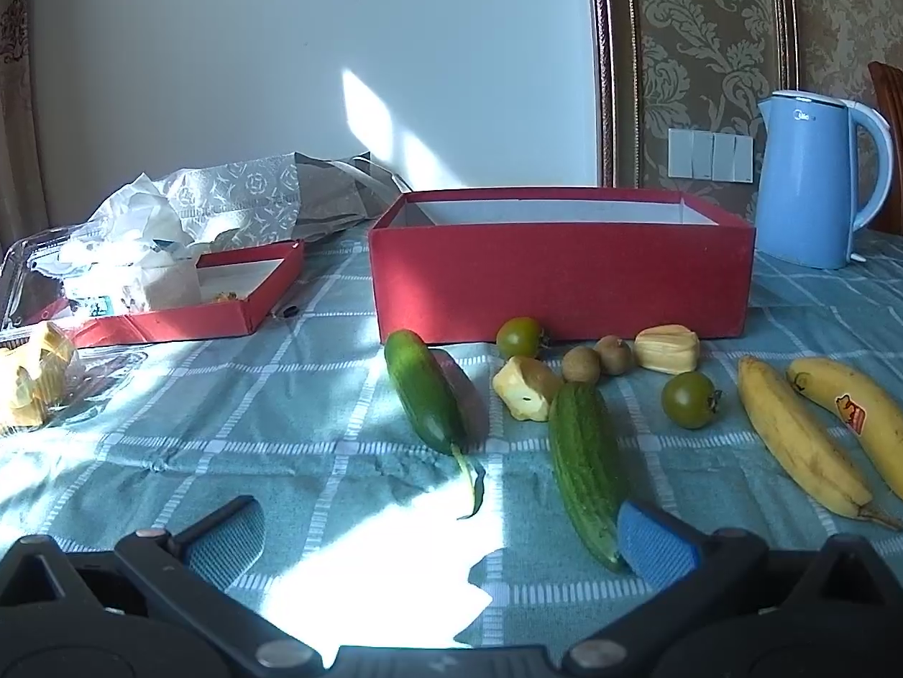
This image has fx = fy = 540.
Suppose a tracker confused the two and placed the thick cucumber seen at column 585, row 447 at the blue kettle's location. In the image, is its error toward the left or right?
Answer: Right.
Sweeping your eyes across from the right edge, would the blue kettle be seen before or after the midpoint?
Answer: Before.
Cutting a taut straight cable from the camera to each object, which object, the blue kettle or the thick cucumber, gets the shorter cable?
Answer: The thick cucumber.
Turning the photo upside down by spinning it 180 degrees, on which side would the red box seen at column 589, row 262 appear, left or right?
Answer: Left.
If each object's y is its pixel distance from the top edge of the image, which is nearer zero, the blue kettle or the thick cucumber?
Answer: The blue kettle.
To centre the red box seen at column 589, row 262, which direction would be productive to pan, left or right?
Answer: Right.
